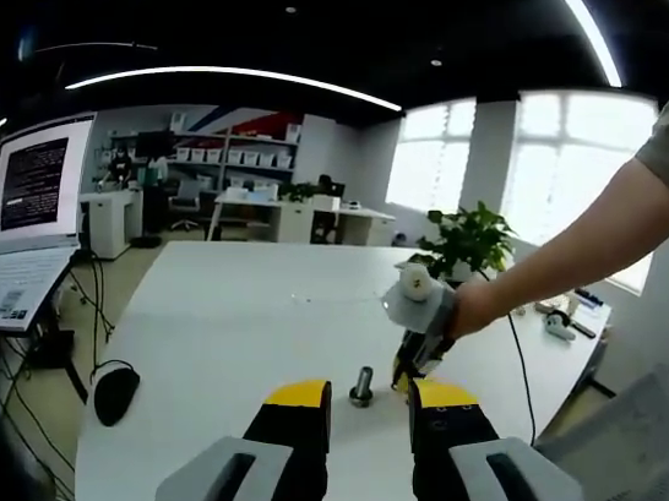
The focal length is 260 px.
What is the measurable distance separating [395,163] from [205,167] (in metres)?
3.887

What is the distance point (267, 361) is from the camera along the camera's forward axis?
419mm

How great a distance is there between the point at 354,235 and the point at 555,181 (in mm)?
2826

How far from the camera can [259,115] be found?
5.160m

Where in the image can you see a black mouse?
(117, 393)

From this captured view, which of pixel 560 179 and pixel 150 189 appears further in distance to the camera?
pixel 150 189

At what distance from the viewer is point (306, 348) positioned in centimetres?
47.9

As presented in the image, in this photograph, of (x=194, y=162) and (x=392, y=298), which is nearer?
(x=392, y=298)

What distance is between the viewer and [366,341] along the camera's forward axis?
529 millimetres

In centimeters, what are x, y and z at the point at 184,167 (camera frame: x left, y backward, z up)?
(323.8, -466.5, 179.2)

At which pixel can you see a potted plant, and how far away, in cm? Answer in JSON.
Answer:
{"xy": [466, 238], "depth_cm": 96.2}

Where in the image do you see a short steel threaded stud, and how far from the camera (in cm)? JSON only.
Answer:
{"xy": [360, 387], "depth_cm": 34.2}

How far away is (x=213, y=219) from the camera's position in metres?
3.402

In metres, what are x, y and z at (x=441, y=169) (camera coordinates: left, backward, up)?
(-1.520, -3.404, 1.198)

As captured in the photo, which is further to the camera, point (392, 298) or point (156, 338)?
point (156, 338)

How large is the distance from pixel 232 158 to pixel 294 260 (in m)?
4.969

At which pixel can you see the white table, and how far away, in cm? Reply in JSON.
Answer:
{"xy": [239, 336], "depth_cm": 47.8}

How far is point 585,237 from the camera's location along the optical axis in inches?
7.20

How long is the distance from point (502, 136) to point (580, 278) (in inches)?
113.15

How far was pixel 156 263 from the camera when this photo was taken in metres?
0.744

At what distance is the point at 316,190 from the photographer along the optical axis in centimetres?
372.4

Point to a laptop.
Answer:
[33,213]
